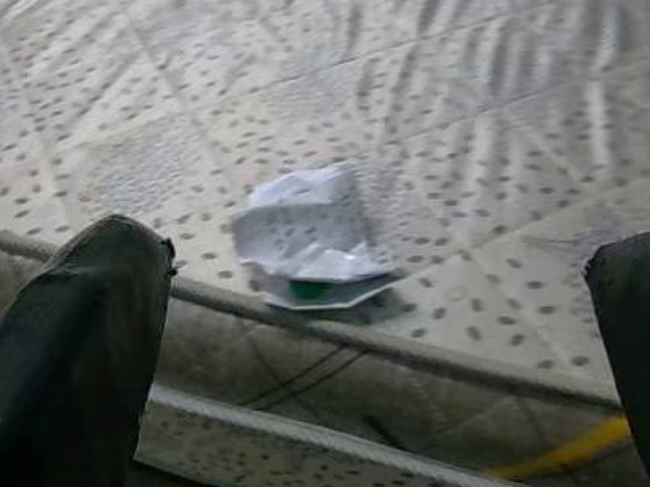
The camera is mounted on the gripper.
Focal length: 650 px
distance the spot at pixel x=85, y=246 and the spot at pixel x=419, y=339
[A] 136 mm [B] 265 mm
[B] 265 mm
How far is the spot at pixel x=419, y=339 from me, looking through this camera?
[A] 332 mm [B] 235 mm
[A] 332 mm
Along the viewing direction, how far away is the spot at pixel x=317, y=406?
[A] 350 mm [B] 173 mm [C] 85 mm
[A] 350 mm
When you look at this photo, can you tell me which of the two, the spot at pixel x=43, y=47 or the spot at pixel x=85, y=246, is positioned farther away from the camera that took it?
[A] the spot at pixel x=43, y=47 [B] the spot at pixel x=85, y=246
[A] the spot at pixel x=43, y=47
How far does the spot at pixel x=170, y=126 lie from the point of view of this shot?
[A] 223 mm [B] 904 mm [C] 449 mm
[C] 449 mm
